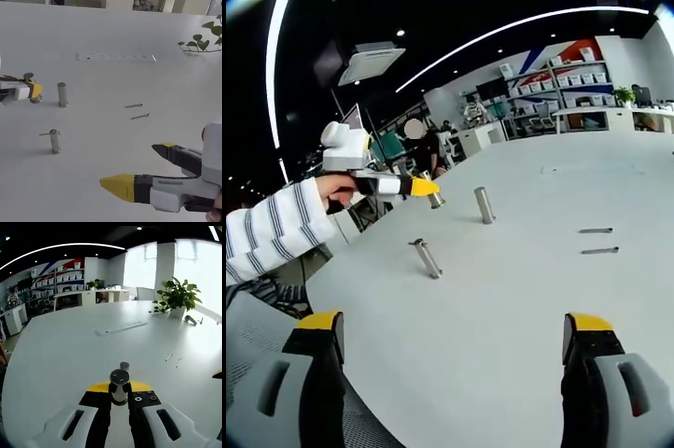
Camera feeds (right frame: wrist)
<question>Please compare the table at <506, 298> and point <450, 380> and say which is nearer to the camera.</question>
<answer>point <450, 380></answer>
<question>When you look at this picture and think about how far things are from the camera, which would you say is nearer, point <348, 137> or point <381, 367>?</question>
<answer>point <381, 367></answer>
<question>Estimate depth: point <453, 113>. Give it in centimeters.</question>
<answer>538.8 centimetres</answer>
